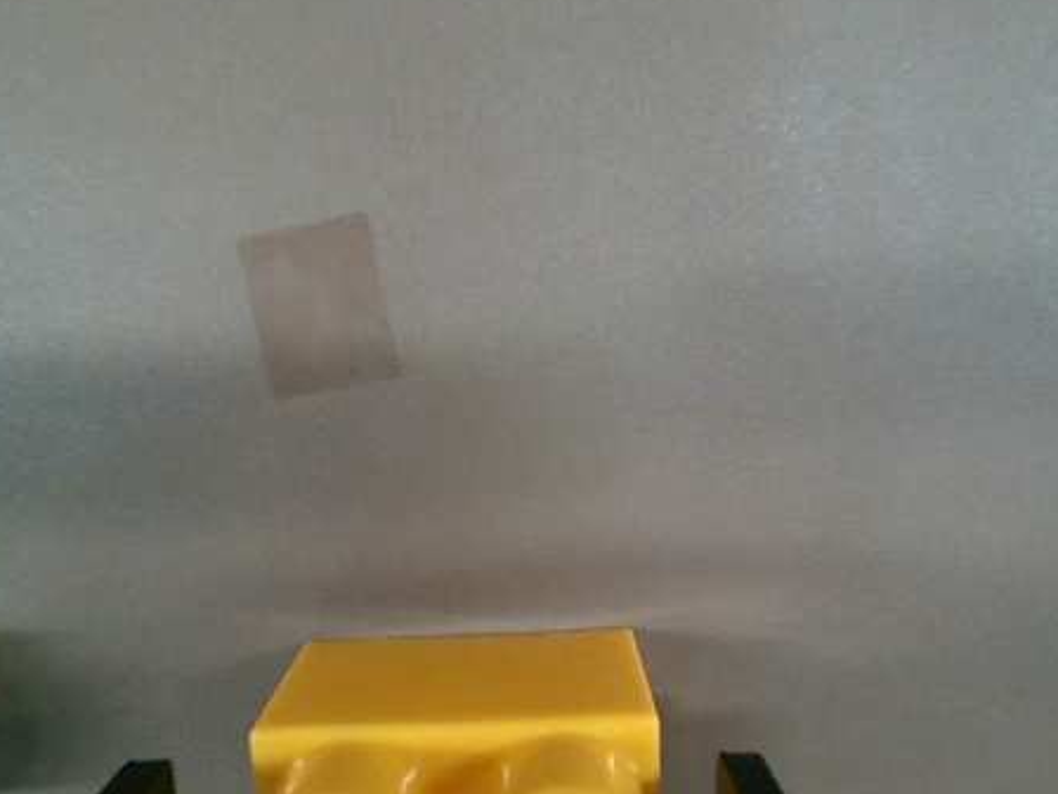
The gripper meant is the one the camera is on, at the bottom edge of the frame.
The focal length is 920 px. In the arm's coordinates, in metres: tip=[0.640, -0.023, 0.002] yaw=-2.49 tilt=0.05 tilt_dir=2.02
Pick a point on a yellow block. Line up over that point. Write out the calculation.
Yellow block: at (454, 785)
Spot straight below the gripper: (450, 774)
Gap right in the picture ~ 0.003 m
Gap up in the picture ~ 0.013 m
Picture right, in the arm's axes = (cos(yaw), sin(yaw)) = (cos(-2.49), sin(-2.49)) = (-0.795, -0.606)
Picture up, in the arm's axes = (-sin(yaw), cos(yaw)) = (0.606, -0.795)
Move = gap right * picture right + gap up * picture up = 0.003 * (-0.795, -0.606) + 0.013 * (0.606, -0.795) = (0.005, -0.012) m
New position = tip + move = (0.640, -0.023) + (0.005, -0.012) = (0.645, -0.035) m
Distance to move = sqrt(0.005**2 + (-0.012)**2) = 0.013 m
Lined up to begin with (within 0.02 m)? 0.013 < 0.02, so yes
